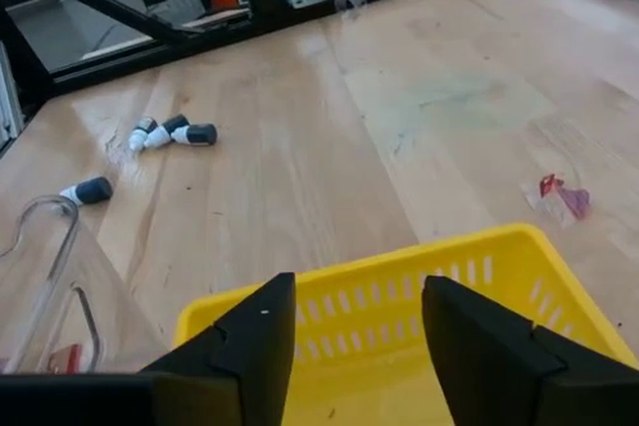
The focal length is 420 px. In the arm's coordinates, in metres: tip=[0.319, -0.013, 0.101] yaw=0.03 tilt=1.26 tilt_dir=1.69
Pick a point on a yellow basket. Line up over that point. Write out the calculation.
Yellow basket: pixel (365, 399)
Going straight down, the gripper lands: below the image
Gap right in the image: about -0.015 m
Gap up in the image: about 0.021 m
Image right, in the arm's axes = (cos(yaw), sin(yaw)) = (cos(0.03), sin(0.03)) = (1.000, 0.030)
Image up, in the arm's axes = (-sin(yaw), cos(yaw)) = (-0.030, 1.000)
Move = gap right * image right + gap up * image up = -0.015 * (1.000, 0.030) + 0.021 * (-0.030, 1.000) = (-0.016, 0.021) m
Target = tip + move = (0.319, -0.013) + (-0.016, 0.021) = (0.303, 0.008) m
Distance to move = sqrt((-0.016)^2 + 0.021^2) = 0.026 m
Lined up to begin with (within 0.02 m)? 0.026 >= 0.02, so no
